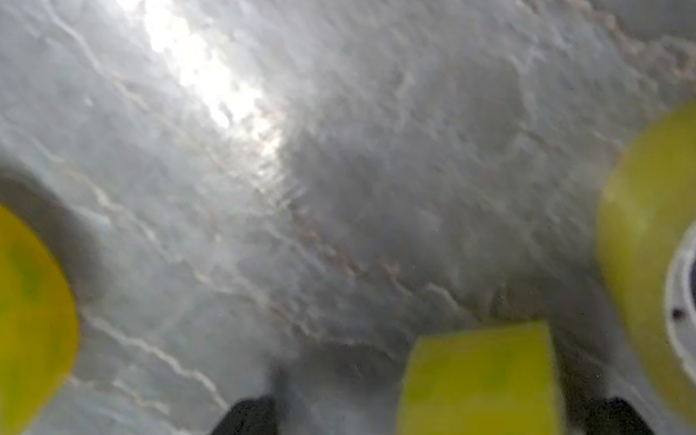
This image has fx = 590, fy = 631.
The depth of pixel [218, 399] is 111 mm.
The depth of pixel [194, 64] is 88 mm.
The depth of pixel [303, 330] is 103 mm.
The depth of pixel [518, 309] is 96 mm.
